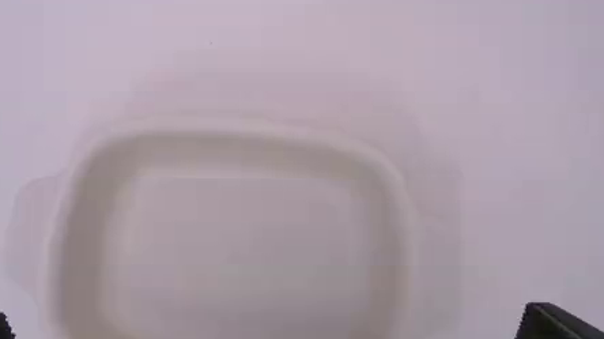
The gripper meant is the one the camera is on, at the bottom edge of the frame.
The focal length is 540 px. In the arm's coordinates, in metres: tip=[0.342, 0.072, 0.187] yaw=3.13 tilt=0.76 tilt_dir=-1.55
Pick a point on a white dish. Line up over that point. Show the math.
White dish: at (229, 251)
Where the gripper would land: (281, 318)
Gap right in the picture ≈ -0.030 m
Gap up in the picture ≈ 0.038 m
Picture right, in the arm's axes = (cos(yaw), sin(yaw)) = (cos(3.13), sin(3.13)) = (-1.000, 0.012)
Picture up, in the arm's axes = (-sin(yaw), cos(yaw)) = (-0.012, -1.000)
Move = gap right * picture right + gap up * picture up = -0.030 * (-1.000, 0.012) + 0.038 * (-0.012, -1.000) = (0.030, -0.038) m
New position = tip + move = (0.342, 0.072) + (0.030, -0.038) = (0.372, 0.034) m
Length of the move = sqrt(0.030^2 + (-0.038)^2) = 0.048 m
Lined up before moving (within 0.02 m)? 0.048 >= 0.02, so no
